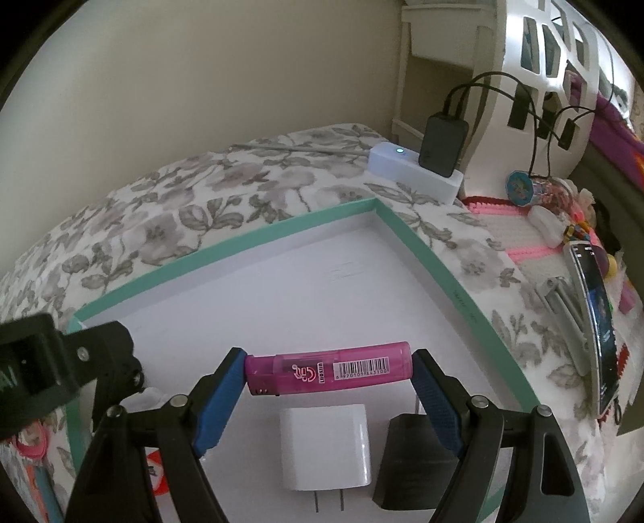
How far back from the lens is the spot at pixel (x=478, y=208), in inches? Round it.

10

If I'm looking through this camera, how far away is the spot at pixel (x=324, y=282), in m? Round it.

0.18

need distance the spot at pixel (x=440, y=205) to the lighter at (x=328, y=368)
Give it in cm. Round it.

23

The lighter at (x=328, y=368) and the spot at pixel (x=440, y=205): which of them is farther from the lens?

spot at pixel (x=440, y=205)

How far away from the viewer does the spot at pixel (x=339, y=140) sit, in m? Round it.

0.35

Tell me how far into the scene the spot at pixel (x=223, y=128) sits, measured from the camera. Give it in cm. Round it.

35

